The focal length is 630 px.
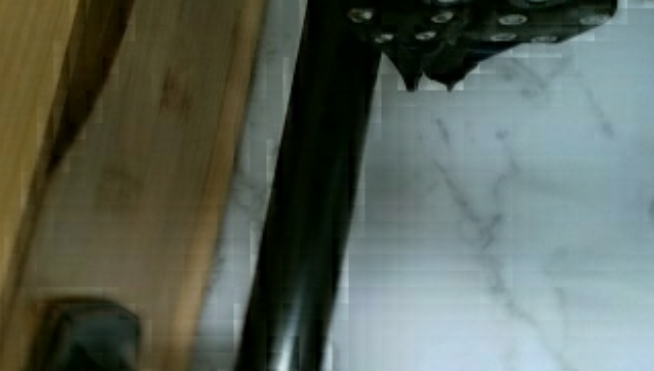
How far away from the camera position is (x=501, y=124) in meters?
0.222

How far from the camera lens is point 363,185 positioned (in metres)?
0.223

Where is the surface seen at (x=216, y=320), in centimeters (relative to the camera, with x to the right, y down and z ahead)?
(-3.8, 4.7, 21.5)

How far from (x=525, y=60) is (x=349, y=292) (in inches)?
4.00

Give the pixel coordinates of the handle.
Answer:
(308, 214)

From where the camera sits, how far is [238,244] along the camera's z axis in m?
0.221

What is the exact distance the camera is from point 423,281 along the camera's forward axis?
212 mm

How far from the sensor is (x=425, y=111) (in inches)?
8.89

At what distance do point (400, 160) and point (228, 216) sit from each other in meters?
0.064

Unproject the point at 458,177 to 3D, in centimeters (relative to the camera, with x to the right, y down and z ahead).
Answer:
(4.5, -0.3, 21.9)

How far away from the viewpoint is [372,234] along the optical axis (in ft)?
0.714

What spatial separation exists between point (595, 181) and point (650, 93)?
0.118ft

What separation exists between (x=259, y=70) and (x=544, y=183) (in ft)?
0.354

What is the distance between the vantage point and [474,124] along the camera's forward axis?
223 millimetres

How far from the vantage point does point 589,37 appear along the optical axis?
22.6 centimetres
